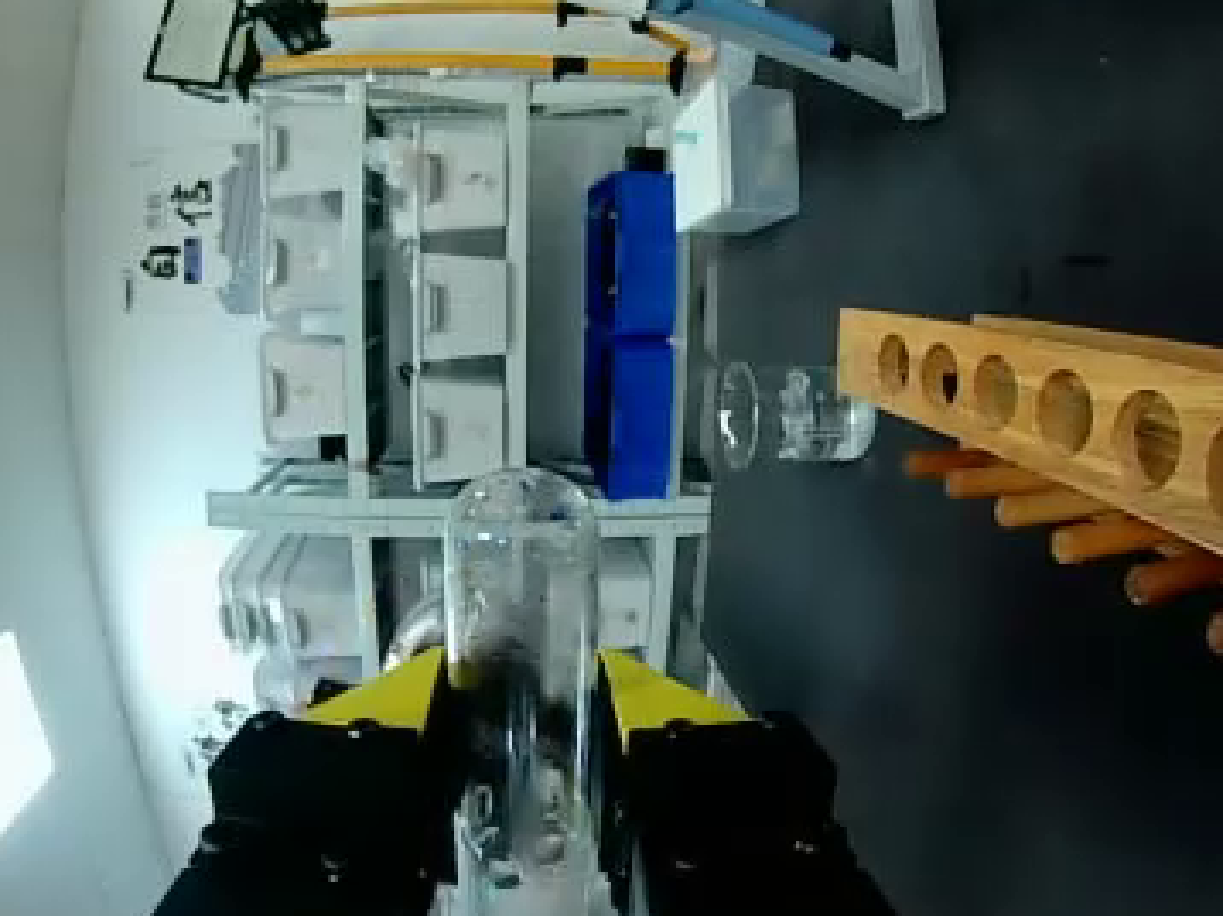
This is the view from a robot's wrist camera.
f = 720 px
Prompt: Tell me whether the white box at [462, 305] has to head closer to the camera or farther from the camera to reach the test tube at [507, 811].
Response: Closer

Prompt: Should the test tube at [507, 811] go down or up in the frame in order to reach the white box at [462, 305]?
Response: Up

Prompt: Quick one: the white box at [462, 305] wider than 9 cm? Yes or no?
Response: Yes

